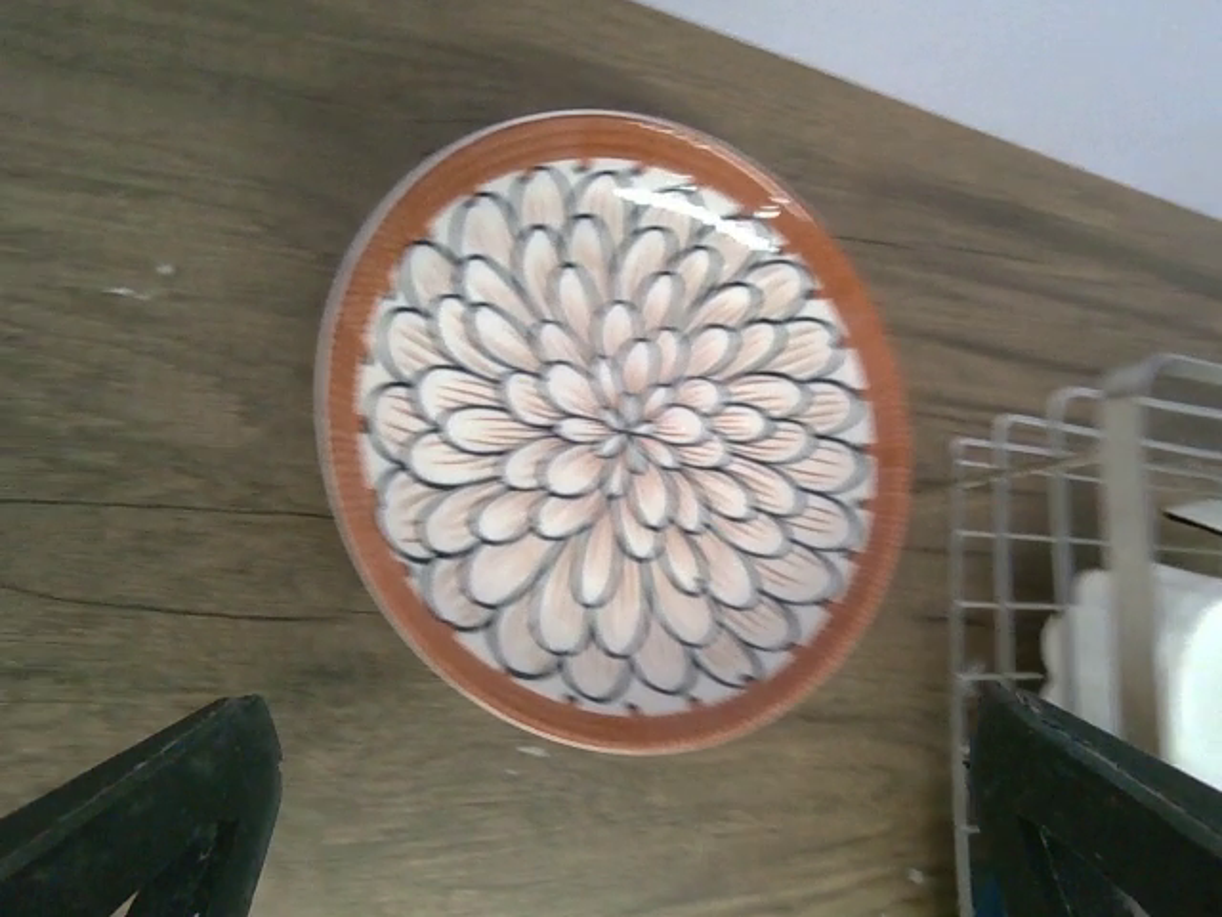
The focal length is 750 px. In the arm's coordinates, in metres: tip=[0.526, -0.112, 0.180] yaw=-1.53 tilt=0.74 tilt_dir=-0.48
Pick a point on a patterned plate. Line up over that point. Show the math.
Patterned plate: pixel (613, 425)
Where the gripper would land: (444, 670)
Error right in the picture ≈ 0.061 m
Error up in the picture ≈ 0.079 m
Picture right, in the arm's axes = (cos(yaw), sin(yaw)) = (cos(-1.53), sin(-1.53)) = (0.041, -0.999)
Picture up, in the arm's axes = (-sin(yaw), cos(yaw)) = (0.999, 0.041)
Move = error right × picture right + error up × picture up = 0.061 × (0.041, -0.999) + 0.079 × (0.999, 0.041) = (0.081, -0.058) m
Target = tip + move = (0.526, -0.112) + (0.081, -0.058) = (0.607, -0.170) m
Length of the move = √(0.081² + (-0.058)²) = 0.100 m
Lined up already (within 0.02 m)? 0.100 ≥ 0.02, so no
